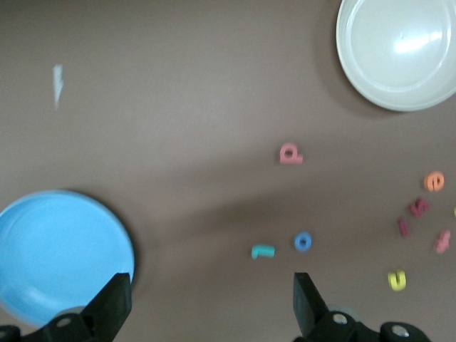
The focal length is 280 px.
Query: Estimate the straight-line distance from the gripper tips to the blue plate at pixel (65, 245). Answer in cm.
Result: 32.3 centimeters
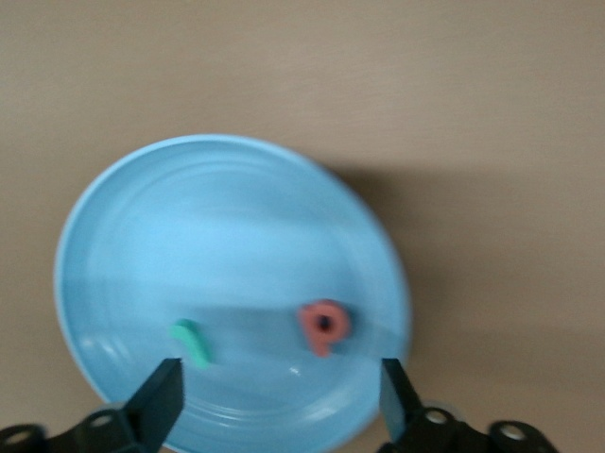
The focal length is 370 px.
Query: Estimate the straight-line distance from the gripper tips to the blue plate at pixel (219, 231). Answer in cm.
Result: 8.4 centimeters
